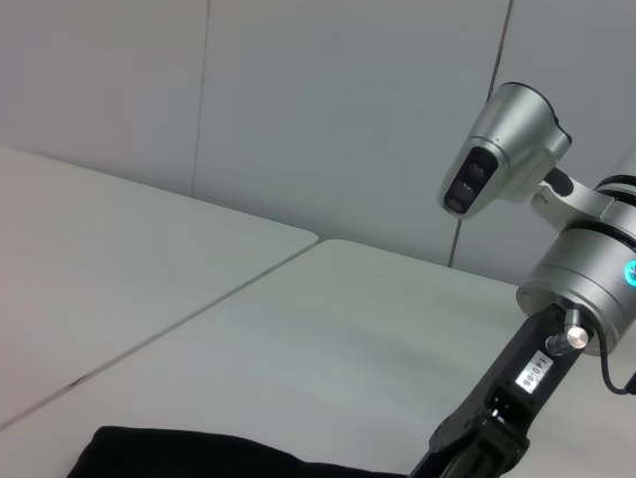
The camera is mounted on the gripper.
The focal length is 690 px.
Tell me which of point <321, 362> and the wall at <325, 101> is more distant from the lens.
Answer:
the wall at <325, 101>
At what distance from the camera does point <50, 207> appear?
Answer:
0.832 meters
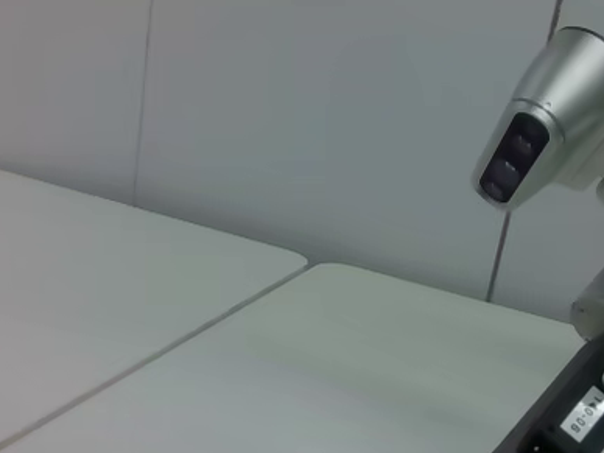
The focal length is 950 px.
Tell me which of point <282, 229> and point <106, 266> is more distant from the lens.
Answer:
point <282, 229>
At what distance from the camera does the pale grey wall at <312, 61> appear?
Answer:
0.889 meters
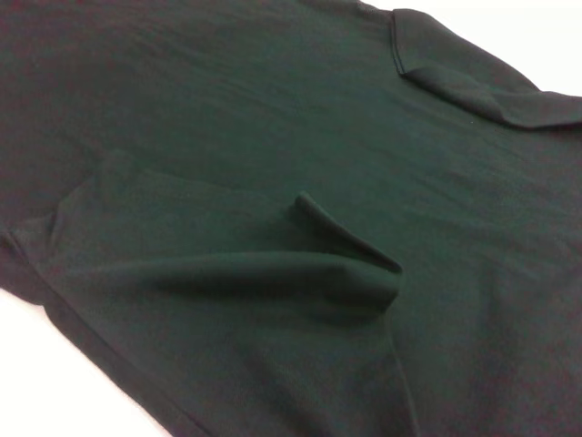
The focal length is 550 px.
Tell me which of point <186, 148> and point <409, 284> is more distant from the lens.
Answer:
point <186, 148>
At what distance from the camera does the black shirt at <226, 164> appear?
Answer:
0.359 meters
